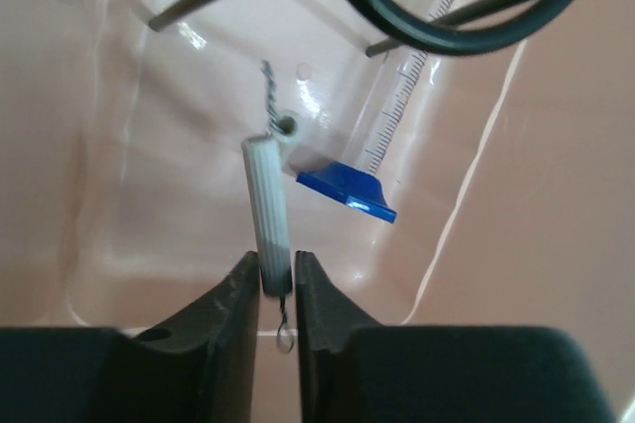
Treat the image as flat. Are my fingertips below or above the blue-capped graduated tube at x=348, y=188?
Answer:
Below
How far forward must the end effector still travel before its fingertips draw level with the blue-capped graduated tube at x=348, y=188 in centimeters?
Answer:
4.6 centimetres
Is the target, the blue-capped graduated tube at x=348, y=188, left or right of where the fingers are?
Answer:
Right
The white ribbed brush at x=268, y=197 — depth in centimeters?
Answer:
11.6 centimetres
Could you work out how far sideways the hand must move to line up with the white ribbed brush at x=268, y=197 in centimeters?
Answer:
0.2 centimetres left
